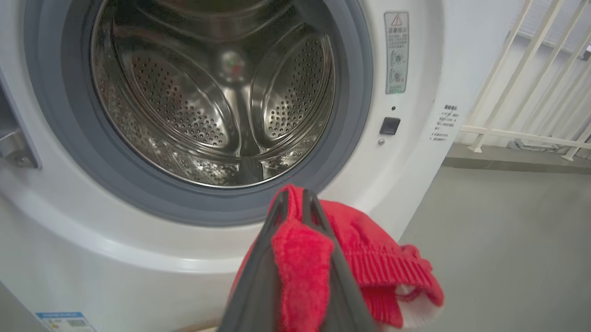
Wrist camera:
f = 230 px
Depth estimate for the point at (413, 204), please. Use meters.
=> 0.335 meters.
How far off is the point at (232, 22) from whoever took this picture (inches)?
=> 16.7 inches.
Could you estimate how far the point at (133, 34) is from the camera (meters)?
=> 0.408 meters.
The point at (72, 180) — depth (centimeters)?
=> 22.9 centimeters.
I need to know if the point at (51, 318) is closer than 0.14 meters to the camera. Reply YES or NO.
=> NO.
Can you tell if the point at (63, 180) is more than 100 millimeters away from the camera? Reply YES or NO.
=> YES.
